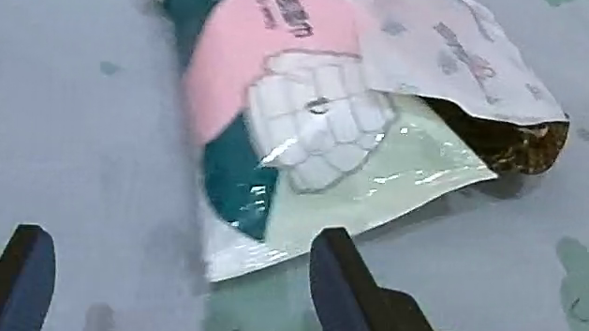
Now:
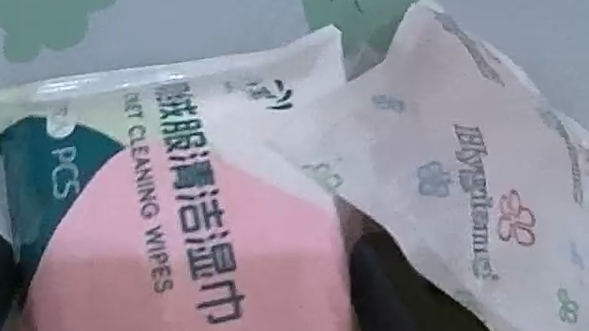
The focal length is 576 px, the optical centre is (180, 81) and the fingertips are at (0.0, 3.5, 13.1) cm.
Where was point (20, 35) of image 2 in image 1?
out of view
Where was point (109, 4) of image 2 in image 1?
out of view
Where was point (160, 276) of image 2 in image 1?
[269, 23]
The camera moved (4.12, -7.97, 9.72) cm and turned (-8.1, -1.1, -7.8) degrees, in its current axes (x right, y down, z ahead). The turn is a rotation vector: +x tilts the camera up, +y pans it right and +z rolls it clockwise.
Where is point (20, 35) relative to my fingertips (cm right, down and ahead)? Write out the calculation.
Match in image 1: out of view, so can't triangulate
Depth ≈ 15.7 cm
Right of the camera = (x - centre x) · depth / focal length = (20 - 180) · 15.7 / 576 = -4.4 cm
Down from the camera = (y - centre y) · depth / focal length = (35 - 81) · 15.7 / 576 = -1.3 cm
Offset = (right, down, depth) - fingertips = (-4.4, -1.3, 15.7) - (0.0, 3.5, 13.1) = (-4.4, -4.8, 2.6) cm
If I closed now, would that point be between the fingertips? no
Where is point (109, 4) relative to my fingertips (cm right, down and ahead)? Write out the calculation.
Match in image 1: out of view, so can't triangulate
Depth ≈ 16.5 cm
Right of the camera = (x - centre x) · depth / focal length = (109 - 180) · 16.5 / 576 = -2.0 cm
Down from the camera = (y - centre y) · depth / focal length = (4 - 81) · 16.5 / 576 = -2.2 cm
Offset = (right, down, depth) - fingertips = (-2.0, -2.2, 16.5) - (0.0, 3.5, 13.1) = (-2.0, -5.7, 3.4) cm
If I closed now, would that point be between the fingertips? no
